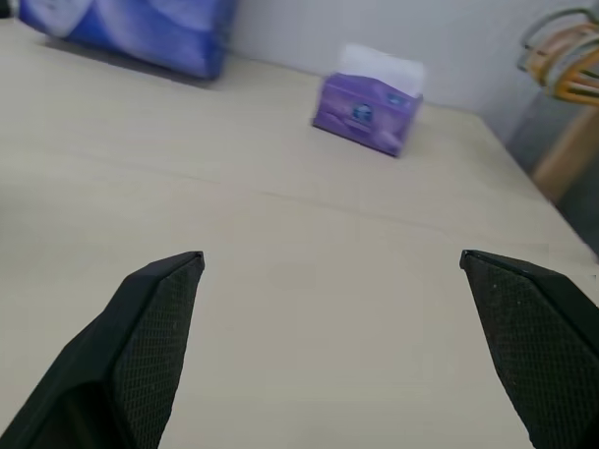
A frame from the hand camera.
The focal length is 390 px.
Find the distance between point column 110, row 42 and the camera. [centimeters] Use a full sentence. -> Measured from the camera, point column 110, row 42 is 47.2 cm away.
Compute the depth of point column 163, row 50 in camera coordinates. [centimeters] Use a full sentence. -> Along the camera's viewing axis, point column 163, row 50 is 47.3 cm out.
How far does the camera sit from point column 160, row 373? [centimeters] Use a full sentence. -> The camera sees point column 160, row 373 at a depth of 7.2 cm.
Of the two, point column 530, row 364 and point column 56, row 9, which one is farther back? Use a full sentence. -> Between point column 530, row 364 and point column 56, row 9, the object deeper in the scene is point column 56, row 9.
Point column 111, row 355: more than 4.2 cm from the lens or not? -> Yep.
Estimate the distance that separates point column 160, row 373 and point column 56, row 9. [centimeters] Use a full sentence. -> Measured in 3D, the distance from point column 160, row 373 to point column 56, row 9 is 55.4 cm.
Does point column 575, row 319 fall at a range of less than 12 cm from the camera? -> Yep.
